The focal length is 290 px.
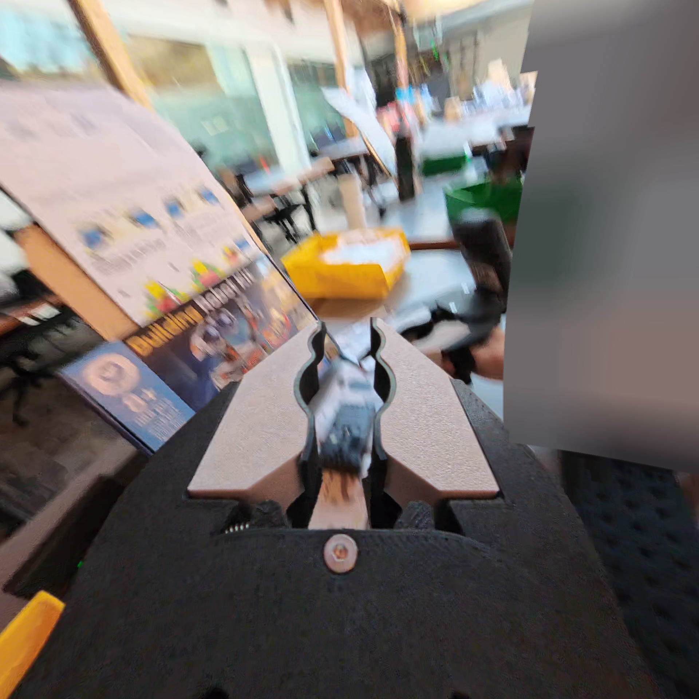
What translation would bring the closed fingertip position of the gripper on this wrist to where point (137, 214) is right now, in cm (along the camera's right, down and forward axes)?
(-31.4, -18.6, 28.3)

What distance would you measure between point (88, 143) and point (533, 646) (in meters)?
0.64

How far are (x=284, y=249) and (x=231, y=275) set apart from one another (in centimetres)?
326.4

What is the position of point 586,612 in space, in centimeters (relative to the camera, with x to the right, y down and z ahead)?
(3.7, 4.2, 4.6)

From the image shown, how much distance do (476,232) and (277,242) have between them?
146.49 inches

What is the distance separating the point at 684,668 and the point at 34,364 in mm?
3376

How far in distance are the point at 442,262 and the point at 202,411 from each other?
33.60 inches

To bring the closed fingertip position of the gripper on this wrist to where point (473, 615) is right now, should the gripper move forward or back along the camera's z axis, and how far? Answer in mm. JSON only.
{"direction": "back", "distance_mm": 109}

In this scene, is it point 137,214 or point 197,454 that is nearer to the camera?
point 197,454

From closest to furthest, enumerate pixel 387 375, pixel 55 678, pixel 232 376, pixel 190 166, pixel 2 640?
pixel 55 678 → pixel 387 375 → pixel 2 640 → pixel 232 376 → pixel 190 166

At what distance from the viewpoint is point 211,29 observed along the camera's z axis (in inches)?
171.19

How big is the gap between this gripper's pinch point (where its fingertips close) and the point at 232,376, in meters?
0.31

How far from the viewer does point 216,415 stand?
0.08 metres

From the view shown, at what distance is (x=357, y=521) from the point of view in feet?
1.11

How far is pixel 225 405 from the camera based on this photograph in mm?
86

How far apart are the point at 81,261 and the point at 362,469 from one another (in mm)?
451

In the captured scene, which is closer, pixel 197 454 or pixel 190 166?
pixel 197 454

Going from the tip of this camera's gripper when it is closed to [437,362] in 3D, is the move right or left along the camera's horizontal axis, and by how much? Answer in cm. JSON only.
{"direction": "right", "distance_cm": 8.7}

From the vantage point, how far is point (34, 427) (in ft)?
5.90

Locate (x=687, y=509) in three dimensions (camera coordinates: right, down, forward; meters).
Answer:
(0.317, 0.150, 0.275)

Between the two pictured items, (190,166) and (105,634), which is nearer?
(105,634)

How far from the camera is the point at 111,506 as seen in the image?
15.52 inches

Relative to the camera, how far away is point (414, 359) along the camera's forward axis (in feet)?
0.34

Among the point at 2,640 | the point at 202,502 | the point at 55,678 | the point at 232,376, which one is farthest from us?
the point at 232,376

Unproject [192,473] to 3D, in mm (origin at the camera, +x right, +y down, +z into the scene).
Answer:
(-36, 29, 67)

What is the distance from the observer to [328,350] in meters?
0.54

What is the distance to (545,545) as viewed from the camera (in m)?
0.05
